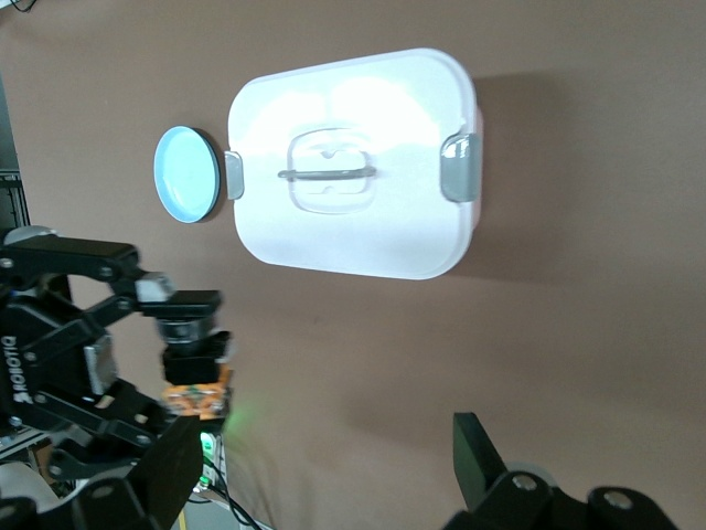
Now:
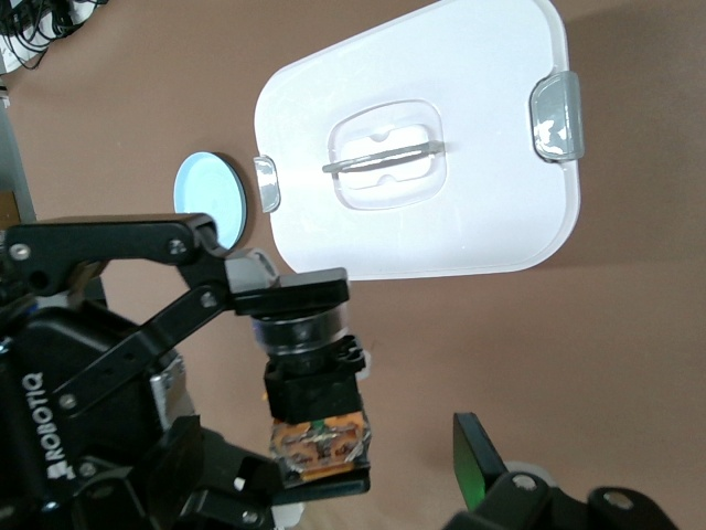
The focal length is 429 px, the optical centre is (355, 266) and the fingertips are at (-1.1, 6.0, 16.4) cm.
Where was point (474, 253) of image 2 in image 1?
[388, 261]
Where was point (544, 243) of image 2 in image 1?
[439, 262]
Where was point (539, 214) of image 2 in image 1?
[438, 240]
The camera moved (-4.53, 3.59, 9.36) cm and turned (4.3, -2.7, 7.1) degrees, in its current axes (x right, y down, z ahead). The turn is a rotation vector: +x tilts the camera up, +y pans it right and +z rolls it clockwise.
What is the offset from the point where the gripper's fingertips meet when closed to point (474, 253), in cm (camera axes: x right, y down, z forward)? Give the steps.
Same point in image 1: (388, 261)
Lens distortion: small
Without the rotation = (388, 261) rotated by (-4.3, 2.7, -7.1) degrees = (410, 288)
Disparity in x = 410 − 474 = -64 px
Pixels from centre = 410 − 355 = 55 px
Depth = (focal length × move right − pixels from centre × move ahead) / disparity = (429 × (-4.53) − 55 × 9.36) / (-64) = (-1943.37 − 514.8) / (-64) = -2458.17 / (-64) = 38.4 cm
Right of the camera = (x − centre x) × depth / focal length = (474 − 355) × 38.4 / 429 = 10.7 cm
Down from the camera = (y − centre y) × depth / focal length = (253 − 266) × 38.4 / 429 = -1.2 cm
Offset = (right, down, depth) − fingertips = (10.7, -1.2, 38.4) − (-1.1, 6.0, 16.4) = (11.8, -7.2, 22.0) cm
Between the fingers? no
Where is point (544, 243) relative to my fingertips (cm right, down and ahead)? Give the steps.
Same point in image 1: (439, 262)
Lens distortion: small
Without the rotation = (439, 262) rotated by (-4.3, 2.7, -7.1) degrees = (461, 283)
Disparity in x = 461 − 544 = -83 px
Pixels from centre = 461 − 355 = 106 px
Depth = (focal length × move right − pixels from centre × move ahead) / disparity = (429 × (-4.53) − 106 × 9.36) / (-83) = (-1943.37 − 992.16) / (-83) = -2935.53 / (-83) = 35.4 cm
Right of the camera = (x − centre x) × depth / focal length = (544 − 355) × 35.4 / 429 = 15.6 cm
Down from the camera = (y − centre y) × depth / focal length = (243 − 266) × 35.4 / 429 = -1.9 cm
Offset = (right, down, depth) − fingertips = (15.6, -1.9, 35.4) − (-1.1, 6.0, 16.4) = (16.7, -7.9, 19.0) cm
Between the fingers? no
